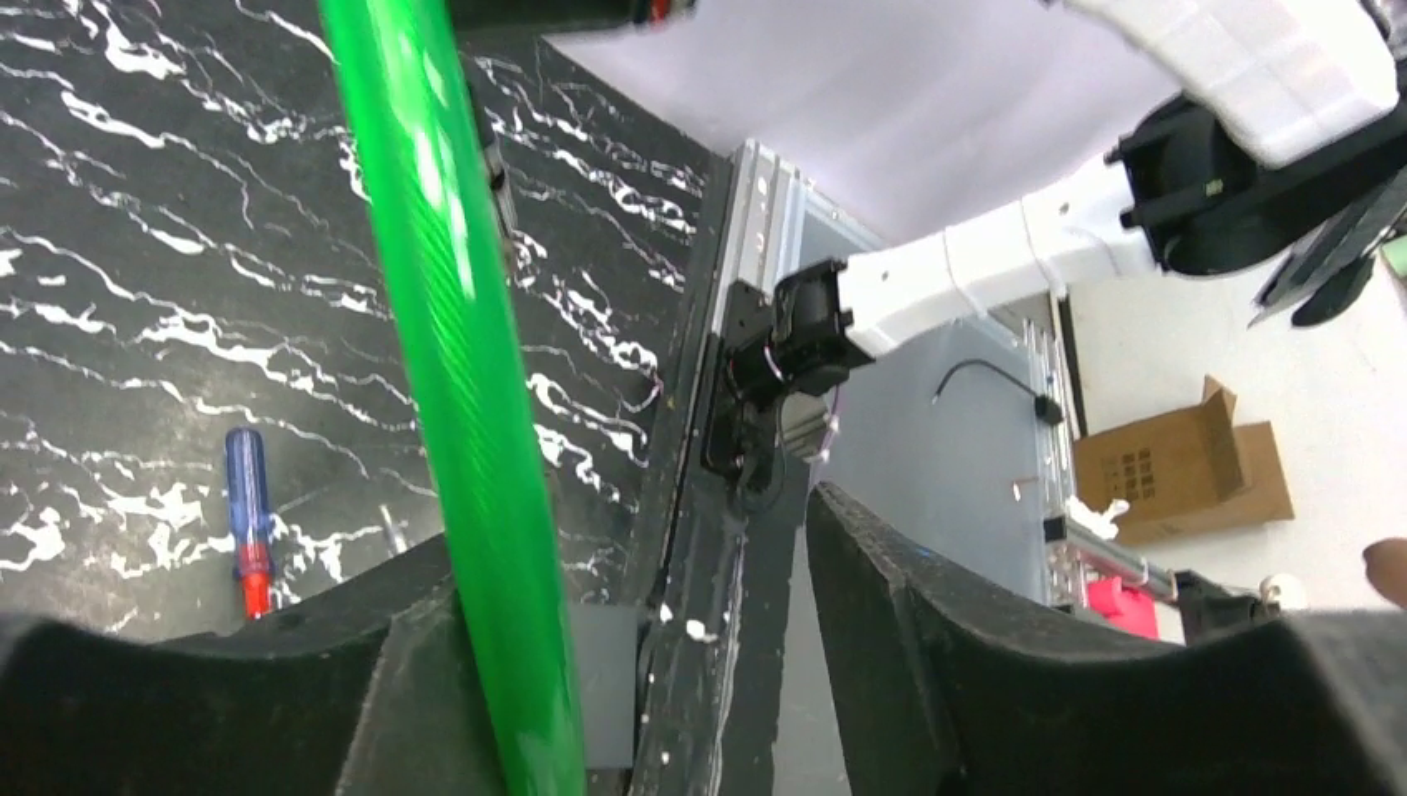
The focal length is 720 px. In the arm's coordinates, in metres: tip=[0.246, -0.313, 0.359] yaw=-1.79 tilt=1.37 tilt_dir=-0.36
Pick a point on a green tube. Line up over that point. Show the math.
Green tube: at (530, 637)
Spot straight below the gripper: (333, 650)
Error right in the picture ~ -0.049 m (measured in the arm's xy plane; from this camera angle, the point appears right of the landing spot)
Error up in the picture ~ -0.039 m
Picture right, in the arm's axes = (cos(yaw), sin(yaw)) = (cos(-1.79), sin(-1.79)) = (-0.217, -0.976)
Picture up, in the arm's axes = (-sin(yaw), cos(yaw)) = (0.976, -0.217)
Move = error right * picture right + error up * picture up = -0.049 * (-0.217, -0.976) + (-0.039) * (0.976, -0.217) = (-0.027, 0.056) m
New position = tip + move = (0.246, -0.313) + (-0.027, 0.056) = (0.219, -0.257) m
Distance to move = sqrt((-0.027)**2 + 0.056**2) = 0.062 m
Lined up already (within 0.02 m)? 0.062 >= 0.02, so no
